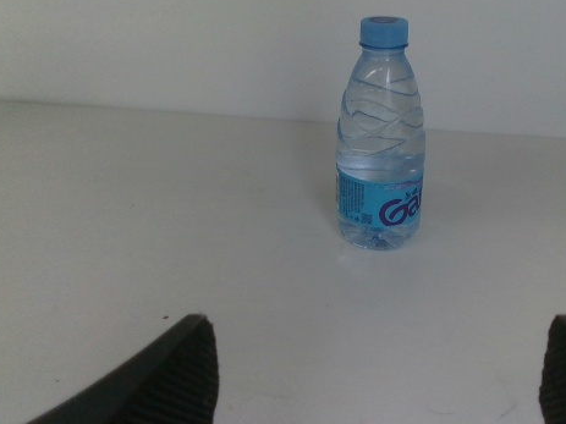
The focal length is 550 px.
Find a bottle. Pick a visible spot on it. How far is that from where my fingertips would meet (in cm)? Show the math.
Where the fingertips would meet: pixel (385, 350), depth ≈ 11.9 cm
Bottle: pixel (380, 154), depth ≈ 38.2 cm
Ahead = object depth − fingertip depth = 38.2 − 11.9 = 26.3 cm
Right of the fingertips ≈ 1.1 cm
Down from the fingertips ≈ -6.5 cm
Distance = √(ahead² + right² + down²) = √(26.3² + 1.1² + (-6.5)²) = 27.1 cm
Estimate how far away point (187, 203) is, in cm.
48.0
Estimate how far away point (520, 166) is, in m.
0.558
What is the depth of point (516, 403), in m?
0.304
